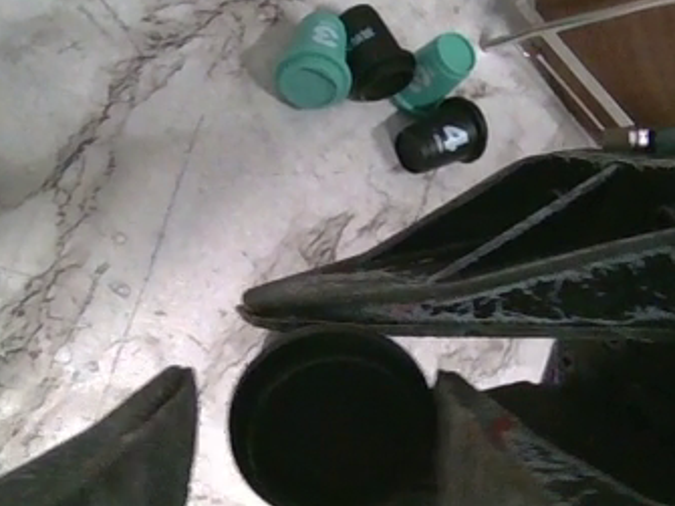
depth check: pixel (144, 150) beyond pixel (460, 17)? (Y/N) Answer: N.
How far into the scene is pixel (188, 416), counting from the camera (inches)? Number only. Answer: 5.4
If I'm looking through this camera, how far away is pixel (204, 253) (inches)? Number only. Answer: 13.7
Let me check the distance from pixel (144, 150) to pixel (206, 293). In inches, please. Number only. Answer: 2.7
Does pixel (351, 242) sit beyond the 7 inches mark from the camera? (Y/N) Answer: Y.
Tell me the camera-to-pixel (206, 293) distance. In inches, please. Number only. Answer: 13.5
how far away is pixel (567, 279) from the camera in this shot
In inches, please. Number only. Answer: 5.1
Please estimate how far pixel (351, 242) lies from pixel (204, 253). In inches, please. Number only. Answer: 3.1
